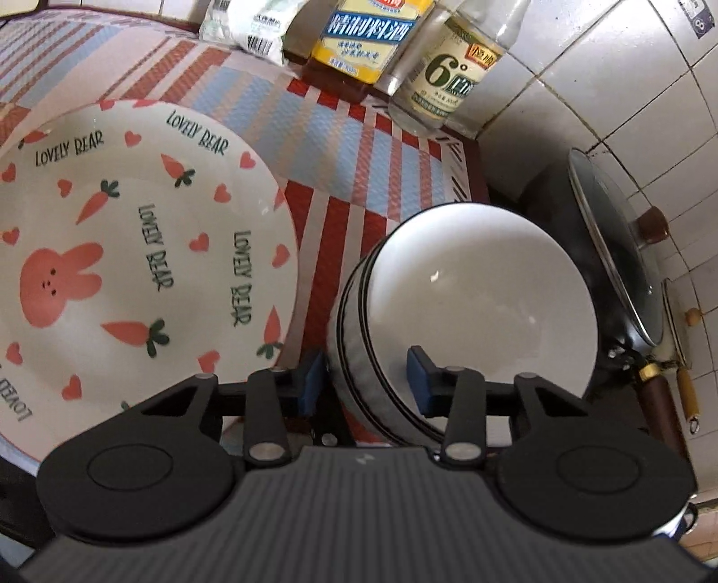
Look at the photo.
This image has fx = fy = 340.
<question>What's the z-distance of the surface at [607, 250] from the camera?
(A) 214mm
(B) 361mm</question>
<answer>A</answer>
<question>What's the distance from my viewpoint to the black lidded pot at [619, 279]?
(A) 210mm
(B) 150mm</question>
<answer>A</answer>
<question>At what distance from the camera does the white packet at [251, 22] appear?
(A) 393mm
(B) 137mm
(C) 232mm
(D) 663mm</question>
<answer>C</answer>
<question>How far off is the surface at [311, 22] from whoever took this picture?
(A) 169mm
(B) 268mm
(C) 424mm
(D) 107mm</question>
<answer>B</answer>
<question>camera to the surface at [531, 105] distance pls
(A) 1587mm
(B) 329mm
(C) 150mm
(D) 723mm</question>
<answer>B</answer>
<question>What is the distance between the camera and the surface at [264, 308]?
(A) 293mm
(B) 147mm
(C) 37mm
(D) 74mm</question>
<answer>B</answer>
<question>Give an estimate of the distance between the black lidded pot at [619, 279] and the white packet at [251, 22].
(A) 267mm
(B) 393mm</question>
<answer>B</answer>
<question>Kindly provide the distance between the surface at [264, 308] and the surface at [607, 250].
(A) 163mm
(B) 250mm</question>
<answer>B</answer>
